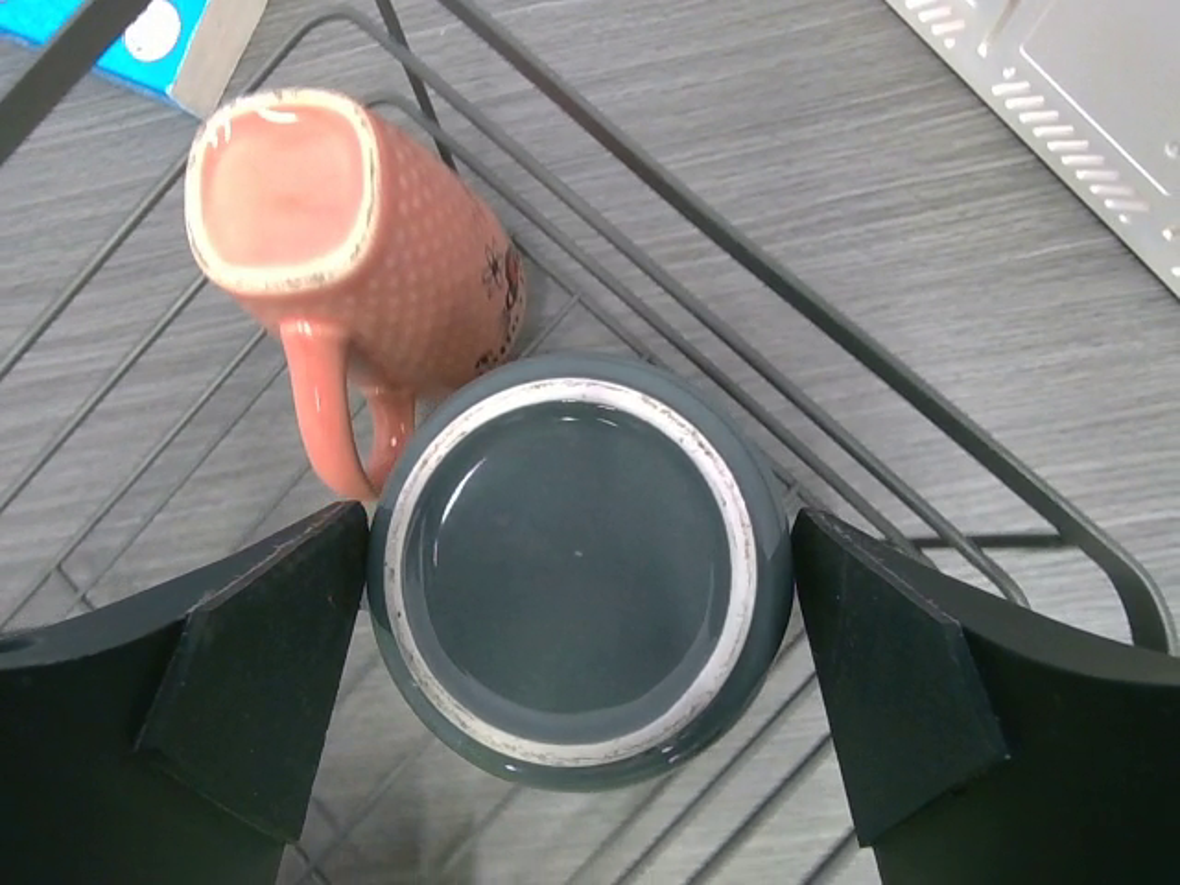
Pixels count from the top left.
The vertical direction in the picture that takes the salmon-pink cup to the grey mug is down.
Since the grey mug won't move, the salmon-pink cup must go to the right in the image to meet it.
